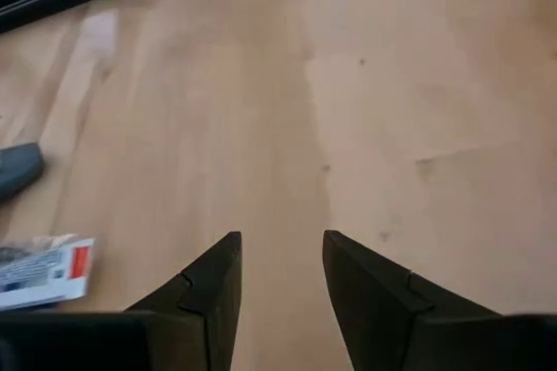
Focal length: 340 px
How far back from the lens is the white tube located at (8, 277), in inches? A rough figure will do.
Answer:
8
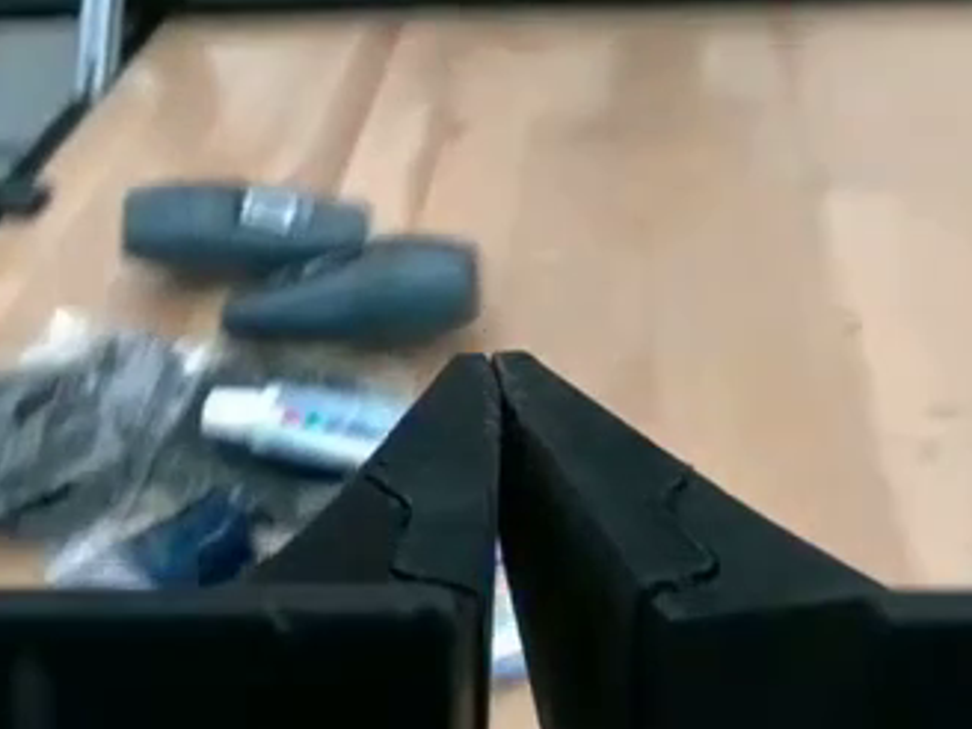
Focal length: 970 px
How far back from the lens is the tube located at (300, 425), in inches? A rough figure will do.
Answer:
14
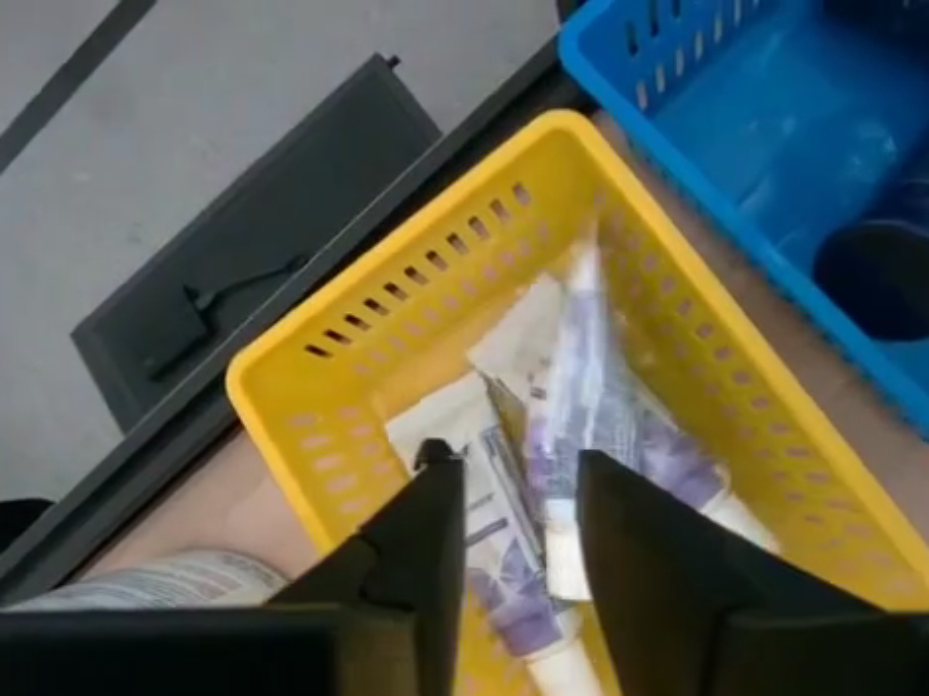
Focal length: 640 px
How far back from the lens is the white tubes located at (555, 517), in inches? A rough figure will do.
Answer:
7
